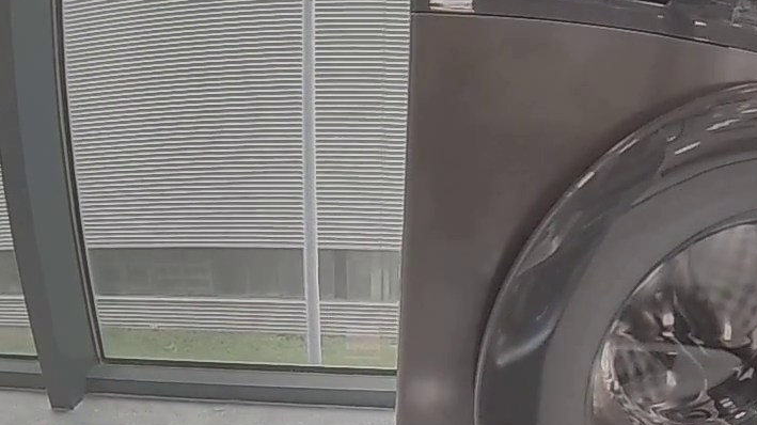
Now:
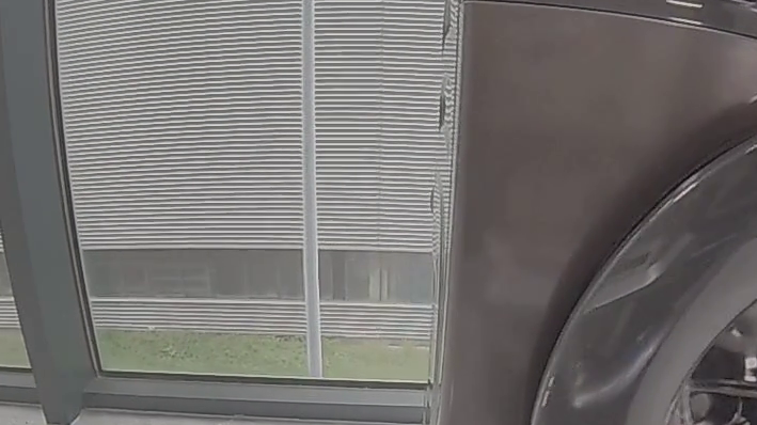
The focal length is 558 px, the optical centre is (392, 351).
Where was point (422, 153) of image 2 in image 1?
hidden
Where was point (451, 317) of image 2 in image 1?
[406, 298]
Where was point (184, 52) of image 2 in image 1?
[183, 54]
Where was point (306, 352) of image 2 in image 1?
[306, 348]
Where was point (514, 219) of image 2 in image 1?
[455, 201]
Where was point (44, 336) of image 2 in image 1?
[50, 326]
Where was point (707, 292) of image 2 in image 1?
[629, 263]
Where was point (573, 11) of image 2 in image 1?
[503, 21]
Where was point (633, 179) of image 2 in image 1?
[560, 166]
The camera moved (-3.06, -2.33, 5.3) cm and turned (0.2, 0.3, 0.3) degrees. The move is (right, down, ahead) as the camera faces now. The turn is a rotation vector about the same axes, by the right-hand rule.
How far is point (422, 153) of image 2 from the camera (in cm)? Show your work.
In image 1: hidden, so can't triangulate
Depth ≈ 102.3 cm
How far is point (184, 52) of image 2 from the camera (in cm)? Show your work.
In image 1: (183, 54)
Lens distortion: too large to triangulate
Depth ≈ 95.2 cm
